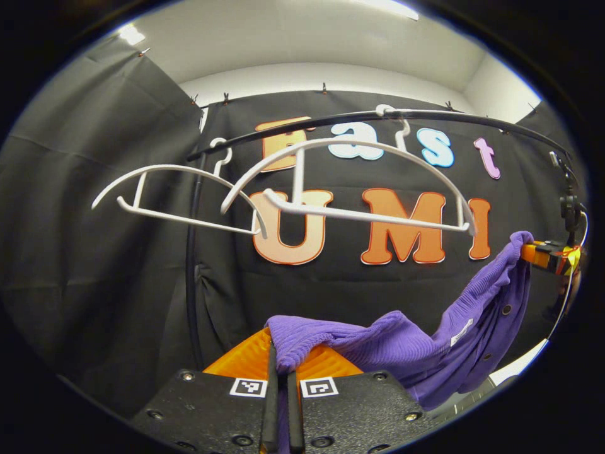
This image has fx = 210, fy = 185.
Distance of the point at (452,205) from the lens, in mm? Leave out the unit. 669
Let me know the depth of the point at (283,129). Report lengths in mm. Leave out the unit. 301
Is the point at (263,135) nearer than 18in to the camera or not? yes
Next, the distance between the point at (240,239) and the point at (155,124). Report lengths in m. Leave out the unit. 0.680
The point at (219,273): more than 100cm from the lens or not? no
